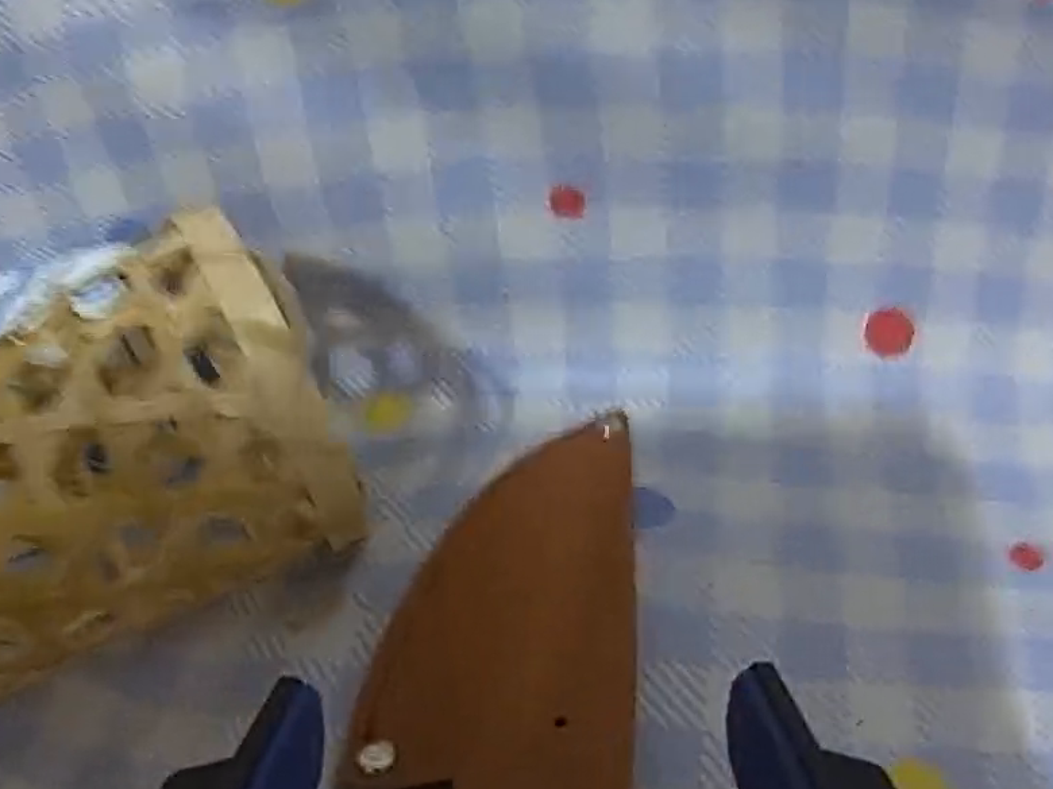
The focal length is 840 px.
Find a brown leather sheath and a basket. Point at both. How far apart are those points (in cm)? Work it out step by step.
Brown leather sheath: at (524, 646), depth ≈ 15.7 cm
Basket: at (51, 509), depth ≈ 13.9 cm
Offset in the image plane ≈ 9.3 cm
Depth offset = 15.7 - 13.9 = 1.8 cm
Straight-line distance = √(offset in the image plane² + depth offset²) = √(9.3² + 1.8²) = 9.5 cm
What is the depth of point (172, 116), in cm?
19.3
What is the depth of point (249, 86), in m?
0.189
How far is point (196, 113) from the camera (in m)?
0.193
